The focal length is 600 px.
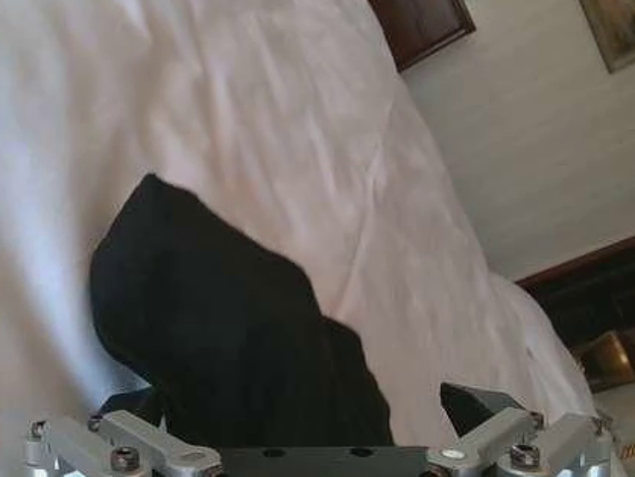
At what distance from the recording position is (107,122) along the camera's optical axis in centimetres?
26.1

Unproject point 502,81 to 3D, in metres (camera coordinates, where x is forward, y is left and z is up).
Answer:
(3.306, -0.981, 0.839)

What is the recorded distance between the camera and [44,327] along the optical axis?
188 mm

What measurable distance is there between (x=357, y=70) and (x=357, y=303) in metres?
0.54

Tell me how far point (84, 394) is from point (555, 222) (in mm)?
3711

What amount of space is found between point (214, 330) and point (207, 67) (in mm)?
239

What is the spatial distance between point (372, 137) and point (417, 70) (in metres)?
2.73

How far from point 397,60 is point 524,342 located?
5.750 feet

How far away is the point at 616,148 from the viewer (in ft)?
11.10

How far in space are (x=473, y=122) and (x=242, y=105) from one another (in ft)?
10.40

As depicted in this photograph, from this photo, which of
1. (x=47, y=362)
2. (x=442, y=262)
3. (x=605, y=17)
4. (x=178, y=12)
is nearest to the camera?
(x=47, y=362)

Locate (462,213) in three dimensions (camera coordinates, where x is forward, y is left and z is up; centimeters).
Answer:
(144.5, -34.0, 5.8)

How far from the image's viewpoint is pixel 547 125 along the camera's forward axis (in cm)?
337.6

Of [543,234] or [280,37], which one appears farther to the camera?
[543,234]

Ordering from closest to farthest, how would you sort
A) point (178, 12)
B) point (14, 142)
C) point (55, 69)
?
point (14, 142), point (55, 69), point (178, 12)

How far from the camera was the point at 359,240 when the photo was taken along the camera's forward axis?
0.50 m

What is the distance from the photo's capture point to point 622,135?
3.35 m

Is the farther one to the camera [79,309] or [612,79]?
[612,79]

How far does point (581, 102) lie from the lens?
3306mm

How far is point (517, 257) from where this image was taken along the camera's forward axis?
3.72 meters

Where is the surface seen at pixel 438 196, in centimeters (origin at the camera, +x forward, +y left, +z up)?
(107.8, -21.1, 7.3)

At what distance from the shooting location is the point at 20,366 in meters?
0.17

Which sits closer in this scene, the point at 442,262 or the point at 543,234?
the point at 442,262
